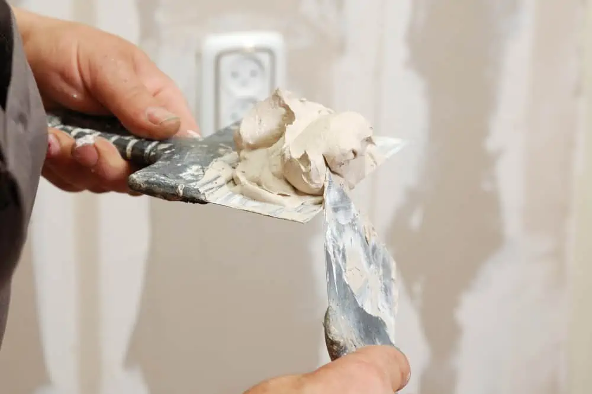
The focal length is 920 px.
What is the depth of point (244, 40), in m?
0.720
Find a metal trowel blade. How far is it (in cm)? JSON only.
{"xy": [356, 277], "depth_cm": 52.5}
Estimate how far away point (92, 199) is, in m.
0.731
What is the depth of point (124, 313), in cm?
76.2
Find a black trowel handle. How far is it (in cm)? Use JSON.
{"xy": [109, 133], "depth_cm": 62.4}
